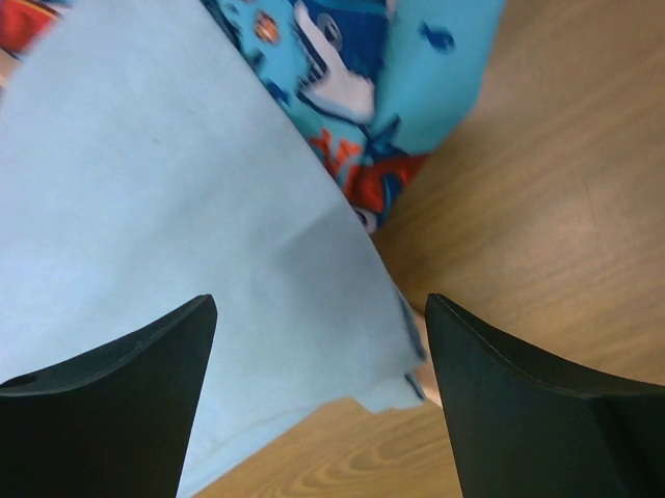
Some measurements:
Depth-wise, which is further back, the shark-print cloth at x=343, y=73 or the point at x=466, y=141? The point at x=466, y=141.
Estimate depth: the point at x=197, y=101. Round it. 18cm.
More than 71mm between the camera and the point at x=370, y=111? Yep.
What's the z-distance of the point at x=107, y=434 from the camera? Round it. 8cm.
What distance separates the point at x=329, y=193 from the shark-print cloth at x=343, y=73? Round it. 5cm.
